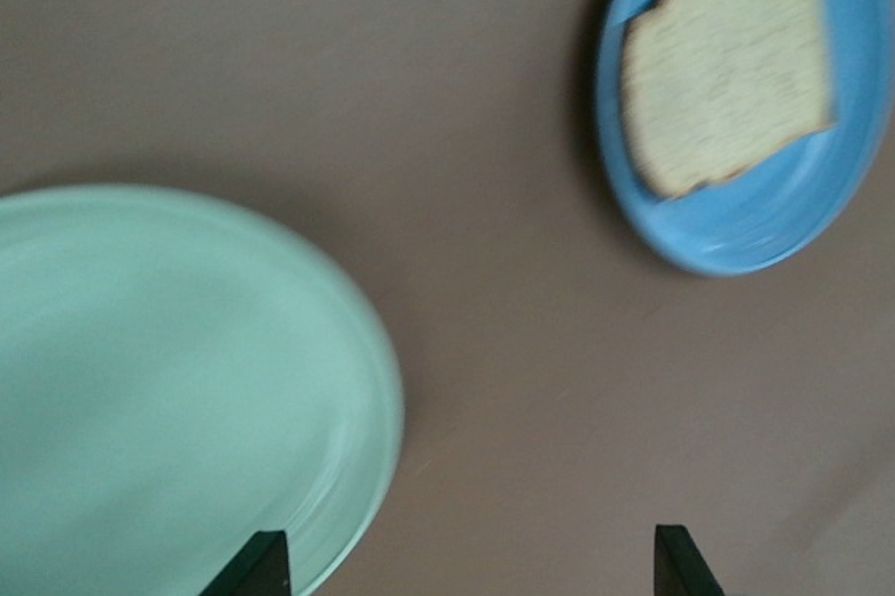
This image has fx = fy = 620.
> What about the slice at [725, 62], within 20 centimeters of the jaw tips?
no
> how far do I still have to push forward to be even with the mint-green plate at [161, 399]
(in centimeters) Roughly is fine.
9 centimeters
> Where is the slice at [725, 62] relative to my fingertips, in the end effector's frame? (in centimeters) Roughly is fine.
right: 11 centimeters, up: 17 centimeters and forward: 16 centimeters
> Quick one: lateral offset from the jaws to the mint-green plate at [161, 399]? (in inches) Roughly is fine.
left: 5 inches
